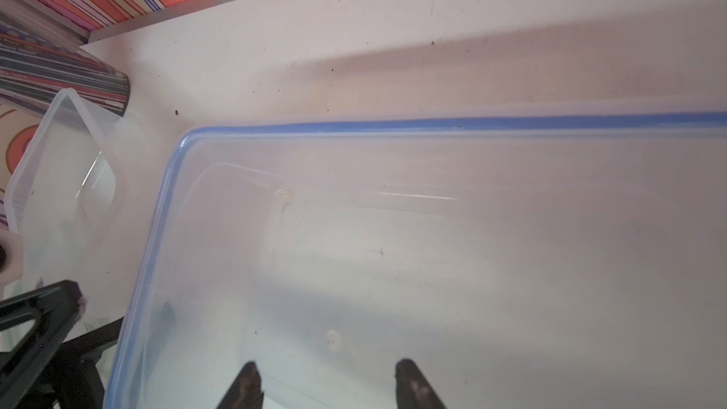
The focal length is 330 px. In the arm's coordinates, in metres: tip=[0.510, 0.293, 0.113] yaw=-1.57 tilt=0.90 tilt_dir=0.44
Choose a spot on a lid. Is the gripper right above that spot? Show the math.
Lid: at (579, 261)
Spot straight below the gripper: (415, 349)
Gap right in the image ≈ 0.080 m
Gap up in the image ≈ 0.039 m
Image right, in the arm's axes = (cos(yaw), sin(yaw)) = (cos(-1.57), sin(-1.57)) = (0.001, -1.000)
Image up, in the arm's axes = (-sin(yaw), cos(yaw)) = (1.000, 0.001)
Move = gap right × image right + gap up × image up = 0.080 × (0.001, -1.000) + 0.039 × (1.000, 0.001) = (0.039, -0.080) m
Goal = tip + move = (0.510, 0.293) + (0.039, -0.080) = (0.549, 0.213) m
Distance to move = √(0.039² + (-0.080)²) = 0.089 m
Lined up (within 0.02 m)? 0.089 ≥ 0.02, so no
